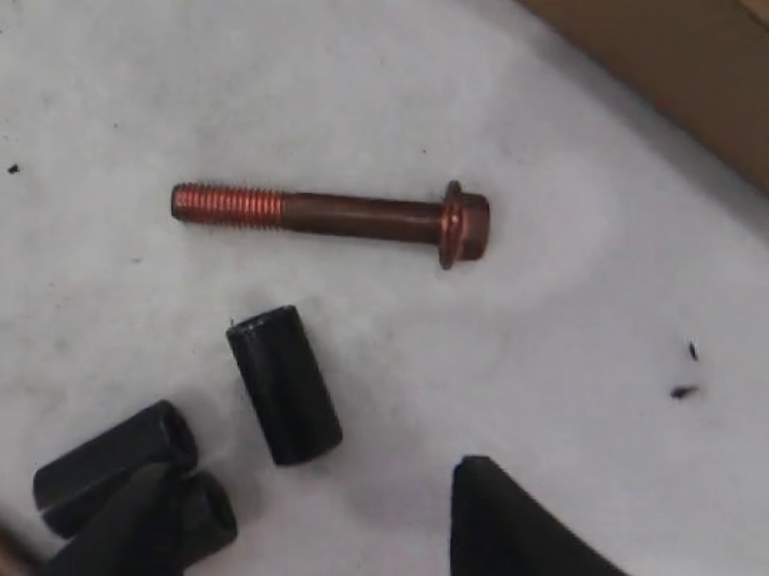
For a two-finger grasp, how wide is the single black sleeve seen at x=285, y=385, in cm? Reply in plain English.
To grasp the single black sleeve seen at x=285, y=385, the gripper must open about 1.7 centimetres.
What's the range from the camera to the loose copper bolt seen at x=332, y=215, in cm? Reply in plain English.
Looking through the camera, the loose copper bolt seen at x=332, y=215 is about 15.9 centimetres away.
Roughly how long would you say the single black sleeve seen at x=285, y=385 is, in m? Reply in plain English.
Tip to tip, the single black sleeve seen at x=285, y=385 measures about 0.035 metres.
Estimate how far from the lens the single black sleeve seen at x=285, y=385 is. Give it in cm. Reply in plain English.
In this image, the depth of the single black sleeve seen at x=285, y=385 is roughly 15.7 centimetres.
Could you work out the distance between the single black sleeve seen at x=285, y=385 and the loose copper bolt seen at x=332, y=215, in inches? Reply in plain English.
The distance of the single black sleeve seen at x=285, y=385 from the loose copper bolt seen at x=332, y=215 is about 1.6 inches.
